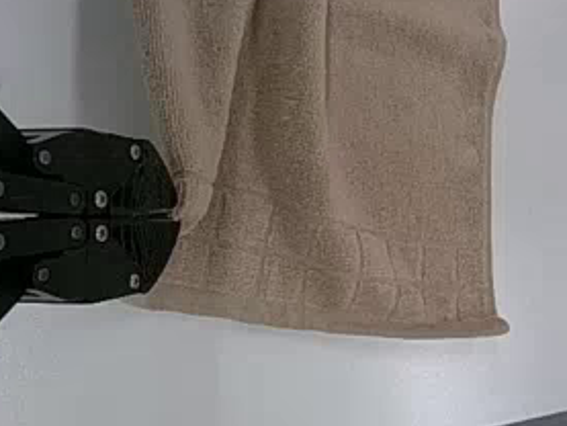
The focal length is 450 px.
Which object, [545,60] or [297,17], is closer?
[297,17]

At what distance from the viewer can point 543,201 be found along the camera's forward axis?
13.02 inches

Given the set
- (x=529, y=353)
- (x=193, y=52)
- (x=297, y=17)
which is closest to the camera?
(x=193, y=52)

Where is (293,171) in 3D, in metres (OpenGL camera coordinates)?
(0.006, 0.023, -0.250)

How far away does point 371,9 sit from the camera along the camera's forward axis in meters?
0.277

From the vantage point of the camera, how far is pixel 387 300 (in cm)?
26.9

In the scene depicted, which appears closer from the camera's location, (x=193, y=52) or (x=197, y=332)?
(x=193, y=52)

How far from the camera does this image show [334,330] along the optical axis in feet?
0.864

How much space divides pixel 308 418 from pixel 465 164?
196 millimetres

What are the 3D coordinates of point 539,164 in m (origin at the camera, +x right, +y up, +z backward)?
(0.202, 0.038, -0.332)

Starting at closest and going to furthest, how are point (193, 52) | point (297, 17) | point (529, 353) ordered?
point (193, 52)
point (297, 17)
point (529, 353)

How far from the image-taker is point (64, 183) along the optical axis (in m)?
0.139

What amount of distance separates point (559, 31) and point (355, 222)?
10.11 inches

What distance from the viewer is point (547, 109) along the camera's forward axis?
338 mm

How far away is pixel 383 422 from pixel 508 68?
27.4 cm

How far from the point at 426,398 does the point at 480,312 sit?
69mm

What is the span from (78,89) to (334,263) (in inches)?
6.42

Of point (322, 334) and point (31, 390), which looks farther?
point (322, 334)

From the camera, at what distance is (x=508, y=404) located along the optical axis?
0.309 m

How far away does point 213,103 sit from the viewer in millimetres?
220

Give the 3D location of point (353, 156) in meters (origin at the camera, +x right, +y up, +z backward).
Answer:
(0.044, 0.035, -0.273)

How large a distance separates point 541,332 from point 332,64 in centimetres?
25.4

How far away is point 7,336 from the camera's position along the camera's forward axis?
21.9 cm
